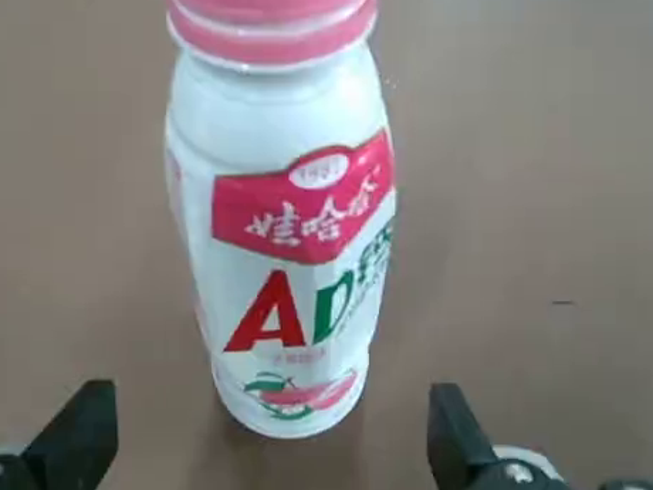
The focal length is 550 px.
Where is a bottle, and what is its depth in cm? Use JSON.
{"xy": [281, 188], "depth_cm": 11.5}
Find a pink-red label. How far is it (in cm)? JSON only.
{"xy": [300, 213], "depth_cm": 12.0}
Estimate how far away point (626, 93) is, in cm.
36.8
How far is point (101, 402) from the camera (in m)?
0.132
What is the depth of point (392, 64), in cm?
38.6
